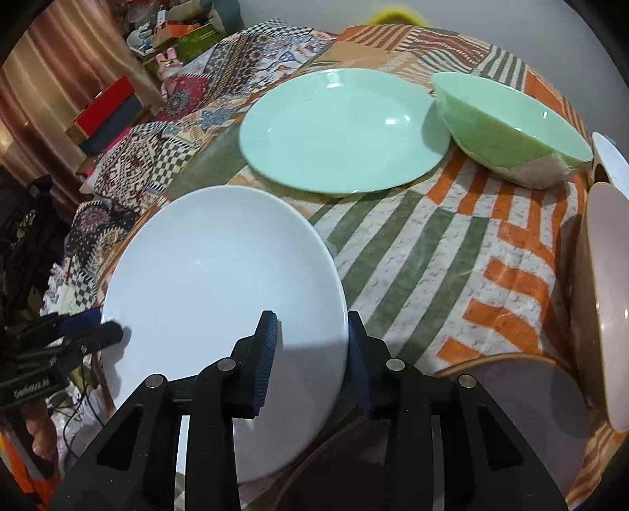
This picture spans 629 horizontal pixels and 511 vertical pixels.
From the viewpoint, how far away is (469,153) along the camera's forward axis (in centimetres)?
12.9

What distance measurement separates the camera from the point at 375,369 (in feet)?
0.252

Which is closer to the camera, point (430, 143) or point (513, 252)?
point (513, 252)

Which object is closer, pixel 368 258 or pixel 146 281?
pixel 368 258

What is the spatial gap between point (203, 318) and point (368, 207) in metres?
0.126

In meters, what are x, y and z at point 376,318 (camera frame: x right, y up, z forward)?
(0.035, -0.029, 0.118)

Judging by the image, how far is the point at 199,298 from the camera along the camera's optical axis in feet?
0.485

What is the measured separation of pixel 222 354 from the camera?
0.425 ft

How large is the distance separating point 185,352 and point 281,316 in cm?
7.3

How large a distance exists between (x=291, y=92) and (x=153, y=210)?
0.185 m

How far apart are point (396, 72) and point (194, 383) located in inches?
14.77

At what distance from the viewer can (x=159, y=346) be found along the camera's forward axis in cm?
14.1

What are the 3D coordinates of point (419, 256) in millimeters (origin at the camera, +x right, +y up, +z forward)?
(59, 3, 120)

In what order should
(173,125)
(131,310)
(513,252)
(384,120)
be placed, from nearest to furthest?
1. (513,252)
2. (131,310)
3. (384,120)
4. (173,125)

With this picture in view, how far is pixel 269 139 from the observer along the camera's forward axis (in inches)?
7.42

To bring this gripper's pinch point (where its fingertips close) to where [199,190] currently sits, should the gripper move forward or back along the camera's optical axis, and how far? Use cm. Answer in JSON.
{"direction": "forward", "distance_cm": 2.5}

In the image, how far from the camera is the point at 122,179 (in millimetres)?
445

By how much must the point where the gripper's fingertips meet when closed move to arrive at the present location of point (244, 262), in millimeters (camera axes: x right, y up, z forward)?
(-40, 36, 16)

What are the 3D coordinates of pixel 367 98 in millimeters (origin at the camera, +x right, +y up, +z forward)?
(60, 163, 198)

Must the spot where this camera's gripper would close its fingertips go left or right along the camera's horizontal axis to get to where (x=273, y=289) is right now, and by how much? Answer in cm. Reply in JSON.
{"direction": "left", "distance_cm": 2.0}

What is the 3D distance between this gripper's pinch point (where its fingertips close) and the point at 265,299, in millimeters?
29

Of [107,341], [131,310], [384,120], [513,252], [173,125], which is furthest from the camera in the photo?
[173,125]

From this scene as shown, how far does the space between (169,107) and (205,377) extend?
83.9cm

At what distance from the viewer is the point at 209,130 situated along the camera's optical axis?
0.433 m

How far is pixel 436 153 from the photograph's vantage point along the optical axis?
0.147 m

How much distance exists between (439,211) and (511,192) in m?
0.056

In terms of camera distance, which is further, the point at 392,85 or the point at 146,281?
the point at 392,85
